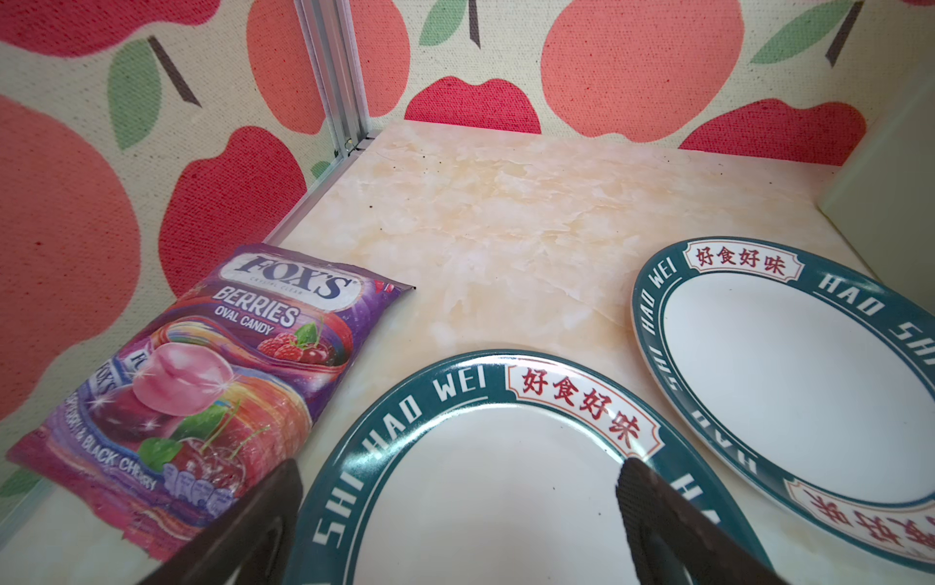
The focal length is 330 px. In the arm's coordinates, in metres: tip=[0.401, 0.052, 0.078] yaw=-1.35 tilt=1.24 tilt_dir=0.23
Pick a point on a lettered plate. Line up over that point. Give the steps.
Lettered plate: at (495, 511)
Going straight down, the gripper lands at: (462, 524)
Offset right in the image ~ 0.014 m
Offset up in the image ~ 0.004 m
Image right, in the arm's axes = (cos(yaw), sin(yaw)) = (cos(-1.35), sin(-1.35)) = (0.219, -0.976)
Image up, in the arm's axes = (-sin(yaw), cos(yaw)) = (0.976, 0.219)
Move = offset right * image right + offset up * image up = 0.014 * (0.219, -0.976) + 0.004 * (0.976, 0.219) = (0.007, -0.013) m
New position = tip + move = (0.401, 0.052) + (0.007, -0.013) = (0.408, 0.039) m
Length of the move = sqrt(0.007**2 + (-0.013)**2) = 0.015 m
Already lined up (within 0.02 m)? 0.015 < 0.02, so yes
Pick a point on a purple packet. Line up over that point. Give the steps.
Purple packet: at (202, 385)
Going straight down, the gripper lands at: (462, 524)
Offset right in the image ~ -0.121 m
Offset up in the image ~ 0.048 m
Image right, in the arm's axes = (cos(yaw), sin(yaw)) = (cos(-1.35), sin(-1.35)) = (0.219, -0.976)
Image up, in the arm's axes = (-sin(yaw), cos(yaw)) = (0.976, 0.219)
Move = offset right * image right + offset up * image up = -0.121 * (0.219, -0.976) + 0.048 * (0.976, 0.219) = (0.020, 0.129) m
New position = tip + move = (0.401, 0.052) + (0.020, 0.129) = (0.421, 0.181) m
Length of the move = sqrt(0.020**2 + 0.129**2) = 0.131 m
Already lined up (within 0.02 m)? 0.131 >= 0.02, so no
